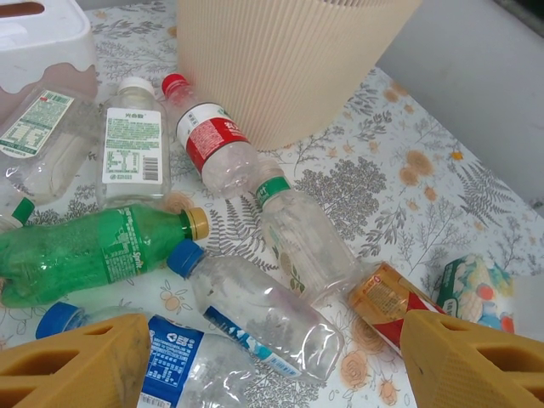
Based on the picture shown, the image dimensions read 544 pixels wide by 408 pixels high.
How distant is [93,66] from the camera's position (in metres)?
0.353

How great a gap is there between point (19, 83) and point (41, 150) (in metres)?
0.085

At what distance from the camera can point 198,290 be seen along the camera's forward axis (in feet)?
0.907

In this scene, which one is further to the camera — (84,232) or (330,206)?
(330,206)

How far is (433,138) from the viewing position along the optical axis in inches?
21.56

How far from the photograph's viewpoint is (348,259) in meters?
0.301

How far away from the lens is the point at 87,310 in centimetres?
27.9

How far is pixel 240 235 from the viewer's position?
35.7 cm

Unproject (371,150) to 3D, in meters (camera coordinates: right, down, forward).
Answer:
(0.150, -0.079, 0.487)

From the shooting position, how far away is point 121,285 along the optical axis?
298 mm

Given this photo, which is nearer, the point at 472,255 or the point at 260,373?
the point at 260,373

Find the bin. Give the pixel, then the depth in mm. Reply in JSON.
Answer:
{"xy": [280, 69], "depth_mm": 319}

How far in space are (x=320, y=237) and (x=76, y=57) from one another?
296 mm

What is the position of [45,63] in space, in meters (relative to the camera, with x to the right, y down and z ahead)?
(-0.209, -0.132, 0.311)

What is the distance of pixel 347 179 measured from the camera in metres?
0.443

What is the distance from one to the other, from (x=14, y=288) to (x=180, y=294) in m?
0.125

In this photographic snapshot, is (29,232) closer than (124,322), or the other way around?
(124,322)

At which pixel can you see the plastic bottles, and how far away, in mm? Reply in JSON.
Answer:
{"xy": [255, 310], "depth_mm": 267}

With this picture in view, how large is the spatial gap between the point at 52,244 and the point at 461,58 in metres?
0.723
